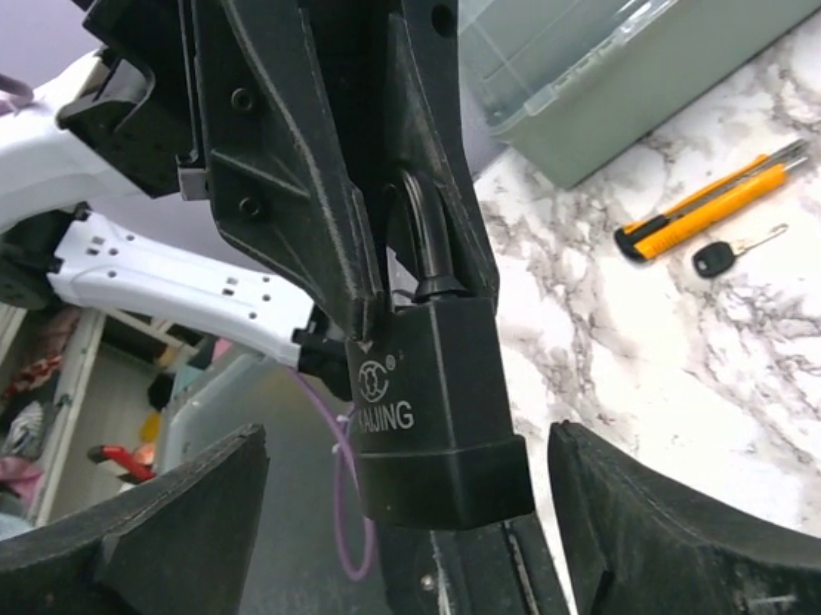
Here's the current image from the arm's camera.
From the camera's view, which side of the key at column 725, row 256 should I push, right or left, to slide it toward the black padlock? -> Right.
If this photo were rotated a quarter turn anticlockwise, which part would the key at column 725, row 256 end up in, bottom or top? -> Top.
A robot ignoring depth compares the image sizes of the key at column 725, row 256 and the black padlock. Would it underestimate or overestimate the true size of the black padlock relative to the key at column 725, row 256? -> Overestimate.
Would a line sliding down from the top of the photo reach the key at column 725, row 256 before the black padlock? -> Yes.
